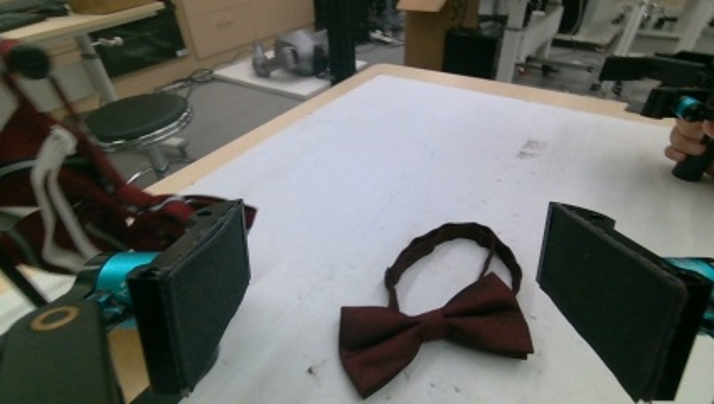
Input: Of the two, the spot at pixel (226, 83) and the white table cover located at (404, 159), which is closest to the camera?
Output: Looks like the white table cover located at (404, 159).
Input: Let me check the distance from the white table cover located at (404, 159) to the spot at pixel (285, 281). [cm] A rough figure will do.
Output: Somewhere around 21 centimetres.
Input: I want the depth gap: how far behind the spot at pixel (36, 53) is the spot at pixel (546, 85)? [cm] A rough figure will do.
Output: That's about 203 centimetres.
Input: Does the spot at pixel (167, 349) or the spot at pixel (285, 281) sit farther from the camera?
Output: It would be the spot at pixel (285, 281).
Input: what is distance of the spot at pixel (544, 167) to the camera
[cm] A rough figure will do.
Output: About 40 centimetres from the camera.
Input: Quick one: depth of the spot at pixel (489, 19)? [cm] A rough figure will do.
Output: Depth: 329 centimetres.
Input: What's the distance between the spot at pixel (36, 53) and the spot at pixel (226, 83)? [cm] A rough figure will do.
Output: It's about 261 centimetres.
